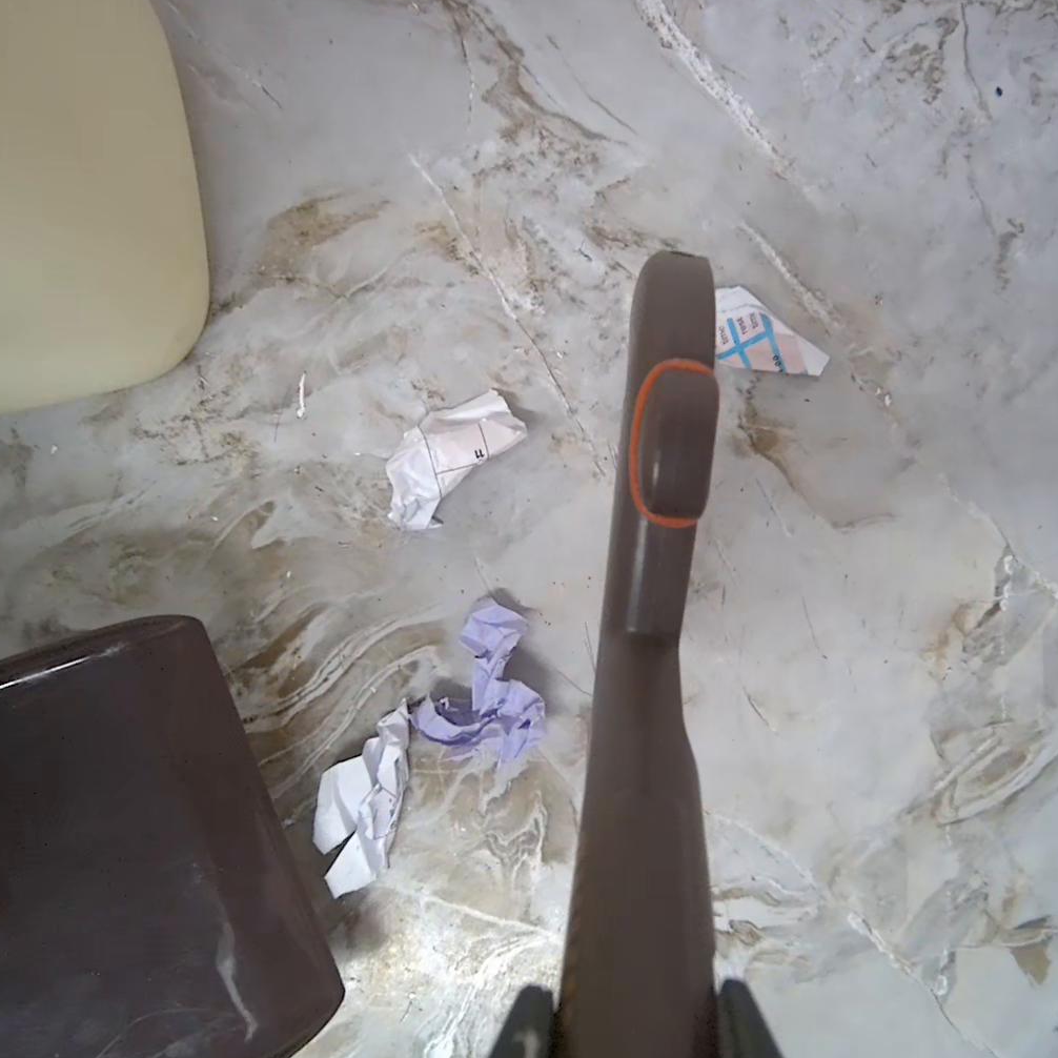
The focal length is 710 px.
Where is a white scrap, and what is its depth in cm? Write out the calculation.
Location: (462, 434)
Endpoints: (391, 504), (503, 398)
Size in the image = sqrt((503 - 391)^2 + (504 - 398)^2) = 154 px
Physical size ≈ 6.8 cm
Depth = focal length * physical size / size in the image = 710 * 6.8 / 154 = 31.4 cm
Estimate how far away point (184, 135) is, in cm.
31.0
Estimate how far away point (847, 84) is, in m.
0.35
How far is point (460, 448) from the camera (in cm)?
30.3
